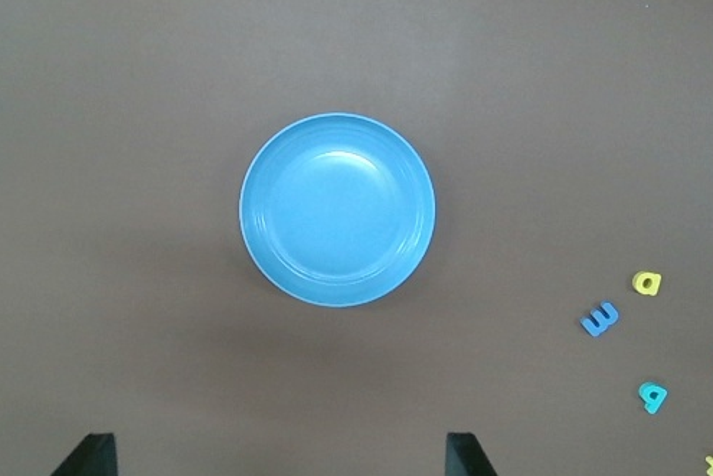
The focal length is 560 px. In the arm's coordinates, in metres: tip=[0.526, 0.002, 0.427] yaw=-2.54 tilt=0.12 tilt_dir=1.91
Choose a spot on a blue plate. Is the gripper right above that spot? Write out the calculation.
Blue plate: at (337, 199)
Spot straight below the gripper: (320, 211)
Offset right in the picture ≈ 0.018 m
Offset up in the picture ≈ 0.012 m
Picture right, in the arm's axes = (cos(yaw), sin(yaw)) = (cos(-2.54), sin(-2.54)) = (-0.824, -0.566)
Picture up, in the arm's axes = (-sin(yaw), cos(yaw)) = (0.566, -0.824)
Move = offset right · picture right + offset up · picture up = 0.018 · (-0.824, -0.566) + 0.012 · (0.566, -0.824) = (-0.008, -0.020) m
New position = tip + move = (0.526, 0.002) + (-0.008, -0.020) = (0.518, -0.018) m
Length of the move = √((-0.008)² + (-0.020)²) = 0.022 m
Lined up (within 0.02 m)? 0.022 ≥ 0.02, so no
